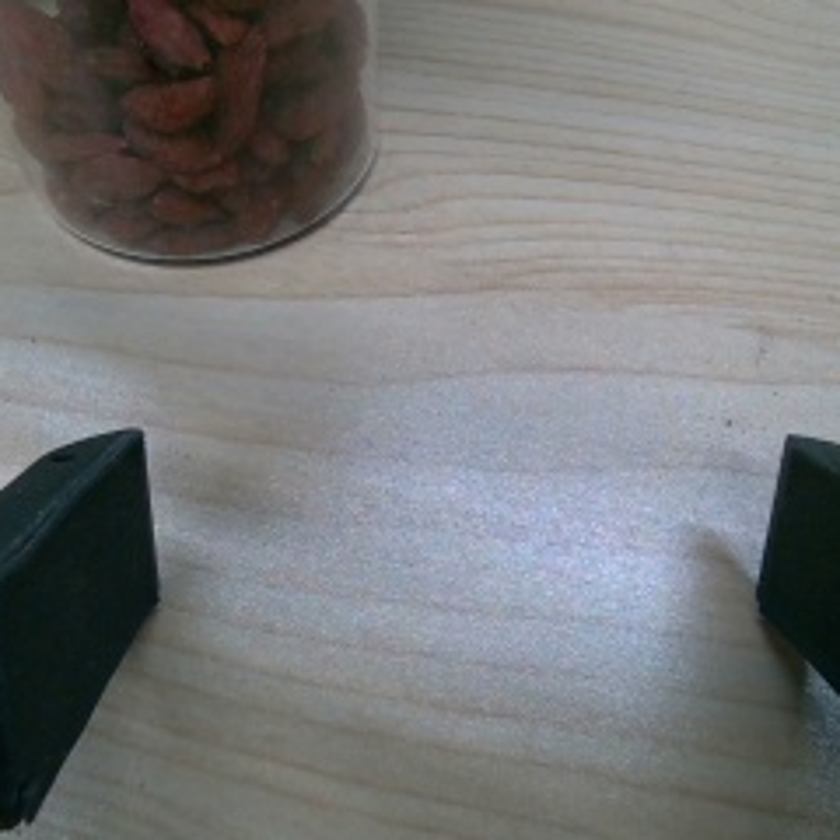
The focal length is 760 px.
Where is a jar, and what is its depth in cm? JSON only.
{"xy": [183, 106], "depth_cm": 10.3}
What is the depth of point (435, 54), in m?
0.153
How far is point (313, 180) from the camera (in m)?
0.122
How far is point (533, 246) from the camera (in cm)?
12.9
